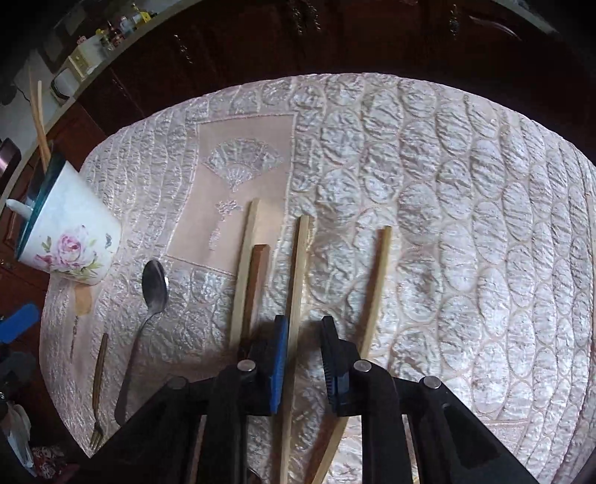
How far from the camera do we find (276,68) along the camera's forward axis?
1.789 ft

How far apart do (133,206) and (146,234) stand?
0.065 meters

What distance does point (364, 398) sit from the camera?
6.8 centimetres

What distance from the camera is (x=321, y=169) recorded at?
0.153m

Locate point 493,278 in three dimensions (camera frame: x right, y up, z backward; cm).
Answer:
(12.4, -1.0, -11.0)

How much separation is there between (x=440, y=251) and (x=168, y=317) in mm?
193

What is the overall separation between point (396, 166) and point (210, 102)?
0.178m

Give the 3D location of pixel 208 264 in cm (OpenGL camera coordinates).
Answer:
(-6.6, -0.1, -15.4)

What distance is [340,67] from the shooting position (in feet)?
1.693

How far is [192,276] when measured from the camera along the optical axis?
15.4 cm

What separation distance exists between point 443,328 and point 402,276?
0.040m

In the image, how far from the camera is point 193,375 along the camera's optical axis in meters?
0.127

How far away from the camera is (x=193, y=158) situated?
0.610 ft

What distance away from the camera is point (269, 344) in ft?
0.315

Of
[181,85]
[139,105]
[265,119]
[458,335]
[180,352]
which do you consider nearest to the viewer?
[458,335]

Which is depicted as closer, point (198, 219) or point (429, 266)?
point (429, 266)

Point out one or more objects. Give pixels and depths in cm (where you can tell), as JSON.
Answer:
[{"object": "quilted pink cloth", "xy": [447, 223], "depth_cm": 12.7}, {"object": "cup", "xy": [70, 238]}]

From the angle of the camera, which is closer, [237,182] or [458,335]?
[458,335]
